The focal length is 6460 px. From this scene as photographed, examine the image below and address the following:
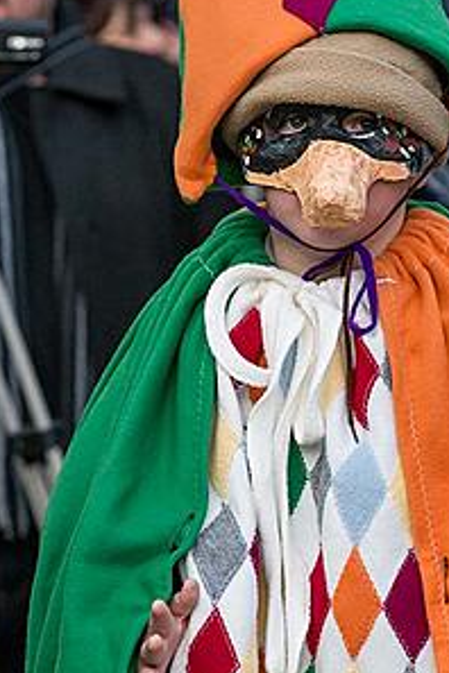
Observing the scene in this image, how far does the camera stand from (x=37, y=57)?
9404mm

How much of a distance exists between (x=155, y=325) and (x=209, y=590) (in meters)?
0.41

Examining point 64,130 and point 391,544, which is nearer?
point 391,544

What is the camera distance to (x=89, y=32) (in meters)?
11.2

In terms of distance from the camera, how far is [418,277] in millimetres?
6955

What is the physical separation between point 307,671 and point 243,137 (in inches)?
24.6

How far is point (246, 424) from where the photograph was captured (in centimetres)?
684

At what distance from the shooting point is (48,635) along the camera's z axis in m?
6.87

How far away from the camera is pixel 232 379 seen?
6870mm

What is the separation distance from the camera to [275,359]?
6.84 m

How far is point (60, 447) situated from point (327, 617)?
2618 millimetres

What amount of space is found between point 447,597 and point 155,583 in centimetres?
31

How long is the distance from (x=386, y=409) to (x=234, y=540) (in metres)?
0.23

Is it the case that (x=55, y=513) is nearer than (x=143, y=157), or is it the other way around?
(x=55, y=513)

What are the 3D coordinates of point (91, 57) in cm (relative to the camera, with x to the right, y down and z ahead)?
(-20, -42, 973)

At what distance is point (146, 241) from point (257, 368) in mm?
2657

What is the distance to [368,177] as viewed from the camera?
22.5 ft

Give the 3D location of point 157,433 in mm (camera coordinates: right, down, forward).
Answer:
(-71, 104, 6897)

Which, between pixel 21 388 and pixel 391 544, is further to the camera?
pixel 21 388

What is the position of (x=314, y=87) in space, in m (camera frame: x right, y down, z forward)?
(0.09, -0.26, 6.83)

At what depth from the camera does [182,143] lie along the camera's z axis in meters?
7.06
